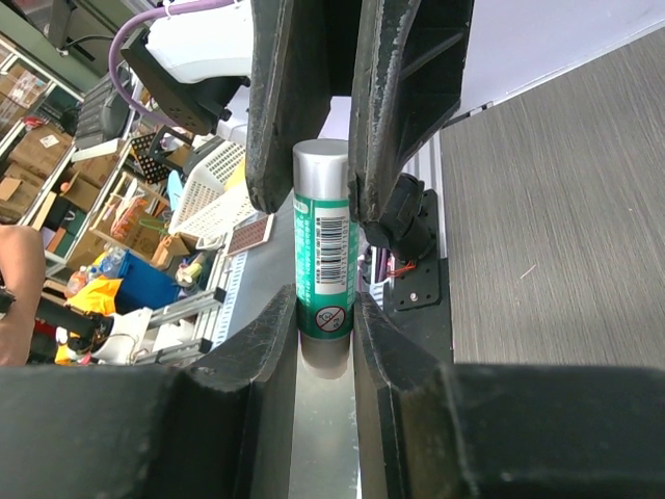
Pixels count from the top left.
Query: The green glue stick at <326, 233> less wide than 0.7 centimetres?
1) No
2) Yes
Result: 1)
